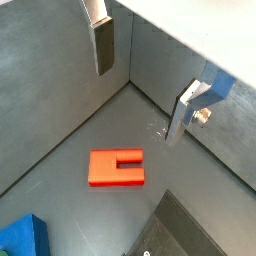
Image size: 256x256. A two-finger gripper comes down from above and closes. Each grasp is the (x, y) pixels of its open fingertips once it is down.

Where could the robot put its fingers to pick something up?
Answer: [[116, 193], [117, 147]]

